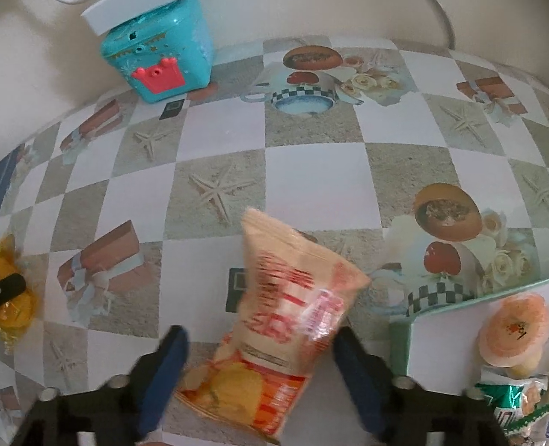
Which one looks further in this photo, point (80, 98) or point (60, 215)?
point (80, 98)

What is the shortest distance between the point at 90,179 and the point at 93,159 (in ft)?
0.082

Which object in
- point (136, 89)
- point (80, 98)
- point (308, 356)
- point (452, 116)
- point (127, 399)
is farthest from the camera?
point (80, 98)

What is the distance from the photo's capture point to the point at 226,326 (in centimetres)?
13.4

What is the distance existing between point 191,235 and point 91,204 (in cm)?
10.9

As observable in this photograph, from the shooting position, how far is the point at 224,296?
0.459ft

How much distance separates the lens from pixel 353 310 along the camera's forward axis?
0.128 meters

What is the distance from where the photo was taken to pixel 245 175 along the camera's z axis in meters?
0.167

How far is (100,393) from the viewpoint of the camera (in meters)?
0.056

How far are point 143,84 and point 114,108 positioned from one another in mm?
70

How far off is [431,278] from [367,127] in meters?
0.109

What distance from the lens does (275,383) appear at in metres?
0.090

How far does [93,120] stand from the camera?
232mm

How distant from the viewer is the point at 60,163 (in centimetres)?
21.8

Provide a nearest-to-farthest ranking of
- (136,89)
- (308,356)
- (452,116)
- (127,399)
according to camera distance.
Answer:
(127,399)
(308,356)
(452,116)
(136,89)

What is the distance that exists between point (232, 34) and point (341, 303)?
271 millimetres

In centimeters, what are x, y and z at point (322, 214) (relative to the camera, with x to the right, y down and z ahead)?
(2.8, -0.5, 15.0)

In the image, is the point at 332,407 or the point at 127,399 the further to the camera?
the point at 332,407

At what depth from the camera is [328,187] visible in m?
0.156

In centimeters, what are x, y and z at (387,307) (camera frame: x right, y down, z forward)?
(6.1, 4.3, 12.6)

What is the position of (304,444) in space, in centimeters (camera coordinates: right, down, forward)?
(1.9, 11.6, 10.3)

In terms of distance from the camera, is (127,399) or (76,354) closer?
(127,399)

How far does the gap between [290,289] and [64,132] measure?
0.333 meters
